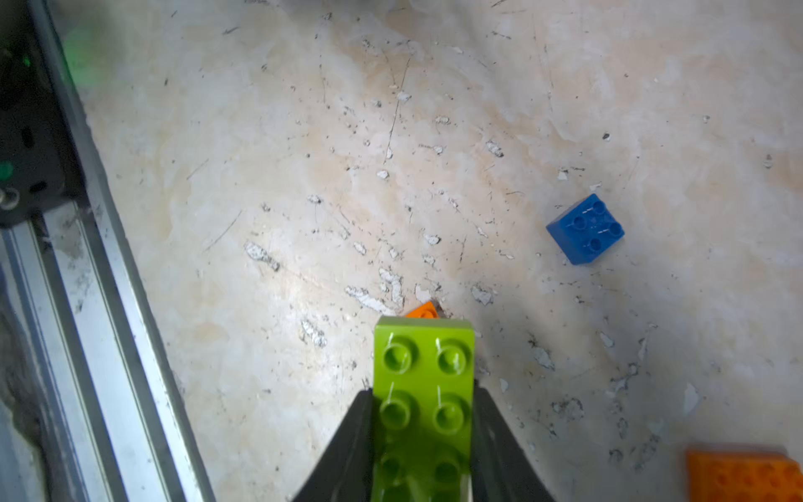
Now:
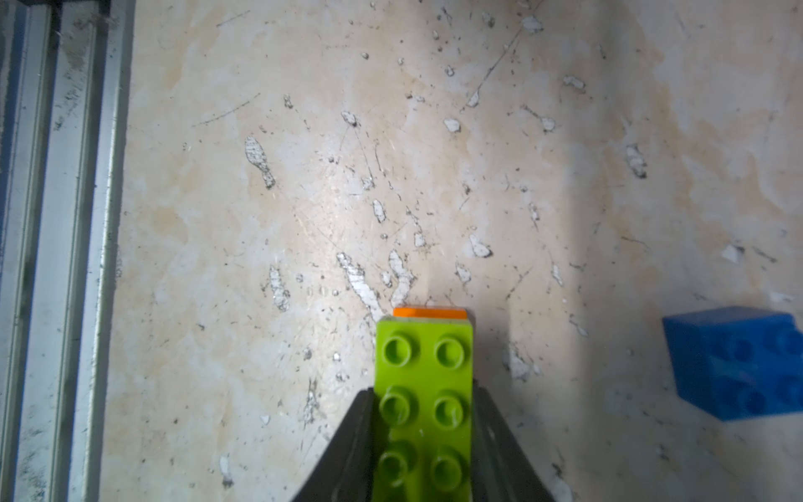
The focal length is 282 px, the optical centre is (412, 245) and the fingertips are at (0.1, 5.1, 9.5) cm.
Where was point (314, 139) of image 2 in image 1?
[295, 223]
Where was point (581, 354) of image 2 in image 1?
[515, 269]
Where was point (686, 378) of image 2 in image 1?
[569, 252]
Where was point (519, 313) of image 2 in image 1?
[471, 265]
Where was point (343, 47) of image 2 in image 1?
[289, 156]
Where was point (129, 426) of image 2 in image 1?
[240, 495]
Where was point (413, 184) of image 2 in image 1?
[375, 221]
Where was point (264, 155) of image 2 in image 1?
[264, 250]
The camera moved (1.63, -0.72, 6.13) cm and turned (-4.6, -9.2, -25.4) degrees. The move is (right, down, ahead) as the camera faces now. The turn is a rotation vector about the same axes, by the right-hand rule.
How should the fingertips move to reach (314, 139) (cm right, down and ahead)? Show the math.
Match in image 1: (295, 223)
Lens distortion: small
Corrected for the turn = (295, 223) rotated by (4.6, 9.2, 25.4) degrees = (367, 165)
Disparity in x = 367 − 314 = 53 px
Pixels from centre = 367 − 412 = -45 px
Depth = (focal length × move right − pixels from centre × move ahead) ÷ disparity = (282 × 1.63 − (-45) × 6.13) ÷ 53 = (459.66 − (-275.85)) ÷ 53 = 735.51 ÷ 53 = 13.9 cm
Right of the camera ≈ -4.9 cm
Down from the camera ≈ -4.9 cm
Offset = (right, down, depth) − fingertips = (-4.9, -4.9, 13.9) − (0.1, 5.1, 9.5) = (-5.0, -10.0, 4.4) cm
Between the fingers? no
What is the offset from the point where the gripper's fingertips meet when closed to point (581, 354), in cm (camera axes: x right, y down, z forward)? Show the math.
Match in image 1: (515, 269)
Lens distortion: small, but non-square pixels can throw off triangulation
Estimated depth ≈ 12.1 cm
Right of the camera ≈ 7.3 cm
Down from the camera ≈ 4.4 cm
Offset = (right, down, depth) − fingertips = (7.3, 4.4, 12.1) − (0.1, 5.1, 9.5) = (7.2, -0.7, 2.6) cm
Between the fingers? no
